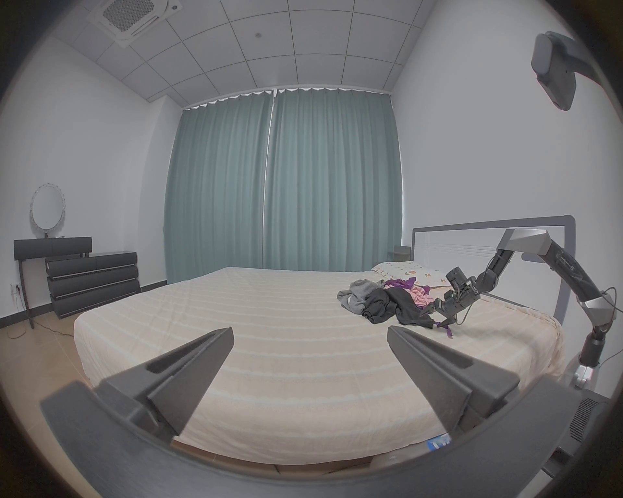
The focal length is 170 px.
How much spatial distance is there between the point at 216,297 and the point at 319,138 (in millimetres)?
2066

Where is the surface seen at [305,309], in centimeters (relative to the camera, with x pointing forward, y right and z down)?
(72.6, -2.5, 27.1)

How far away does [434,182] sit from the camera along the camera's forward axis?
125.1 cm

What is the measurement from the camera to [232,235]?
199.2cm

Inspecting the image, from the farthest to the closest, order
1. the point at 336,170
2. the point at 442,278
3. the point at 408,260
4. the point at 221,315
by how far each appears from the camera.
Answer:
the point at 336,170 → the point at 408,260 → the point at 442,278 → the point at 221,315

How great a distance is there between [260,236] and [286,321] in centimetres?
153.2

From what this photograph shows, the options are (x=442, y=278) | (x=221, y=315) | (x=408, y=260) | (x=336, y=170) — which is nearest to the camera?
(x=221, y=315)

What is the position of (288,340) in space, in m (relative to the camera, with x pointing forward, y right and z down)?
(0.481, -0.070, 0.287)

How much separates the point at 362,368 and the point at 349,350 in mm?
79

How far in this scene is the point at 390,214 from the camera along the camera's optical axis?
193.8cm

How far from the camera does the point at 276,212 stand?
1957 millimetres

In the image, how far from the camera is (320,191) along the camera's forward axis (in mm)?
1928

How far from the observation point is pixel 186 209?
199.8 cm

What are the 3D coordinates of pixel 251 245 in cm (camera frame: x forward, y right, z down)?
(199.1, -73.1, -4.2)

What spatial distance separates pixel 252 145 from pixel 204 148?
2.482 ft

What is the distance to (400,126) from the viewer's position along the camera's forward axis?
172.5 cm

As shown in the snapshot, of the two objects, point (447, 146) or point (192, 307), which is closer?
point (192, 307)

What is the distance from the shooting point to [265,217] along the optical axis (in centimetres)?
196.4

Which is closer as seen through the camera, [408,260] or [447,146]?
[447,146]

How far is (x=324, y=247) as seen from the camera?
1968 millimetres

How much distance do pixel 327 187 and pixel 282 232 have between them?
2.479 feet

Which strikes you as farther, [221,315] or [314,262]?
[314,262]

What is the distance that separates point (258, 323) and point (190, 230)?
6.957 ft
